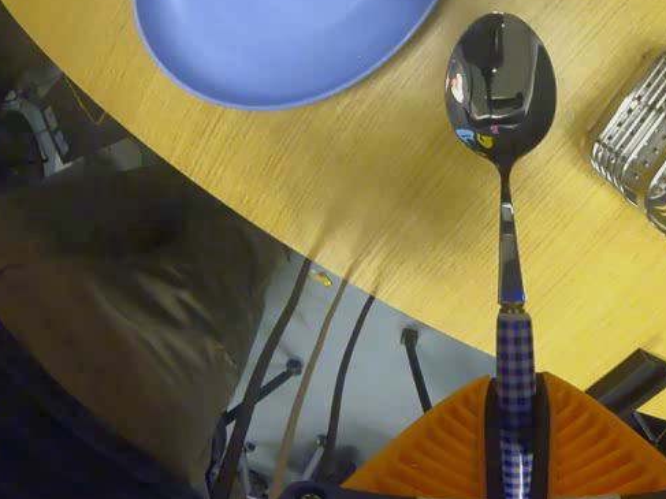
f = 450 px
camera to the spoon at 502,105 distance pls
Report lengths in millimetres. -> Around 143 mm
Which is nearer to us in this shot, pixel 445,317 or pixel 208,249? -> Pixel 445,317
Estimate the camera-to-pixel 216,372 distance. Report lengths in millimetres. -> Around 404 mm
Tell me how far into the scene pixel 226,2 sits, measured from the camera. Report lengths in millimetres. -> Around 238 mm
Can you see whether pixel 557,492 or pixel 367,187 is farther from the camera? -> Pixel 367,187
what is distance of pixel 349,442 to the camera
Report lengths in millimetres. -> Around 1659 mm
